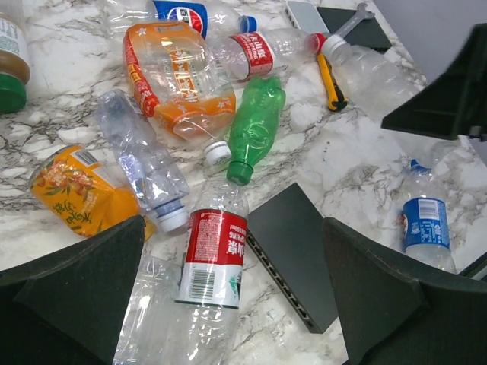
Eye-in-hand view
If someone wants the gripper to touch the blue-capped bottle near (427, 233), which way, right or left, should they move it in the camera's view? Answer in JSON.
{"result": "right"}
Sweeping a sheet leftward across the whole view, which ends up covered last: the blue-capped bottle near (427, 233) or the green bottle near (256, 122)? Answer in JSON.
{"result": "the green bottle"}
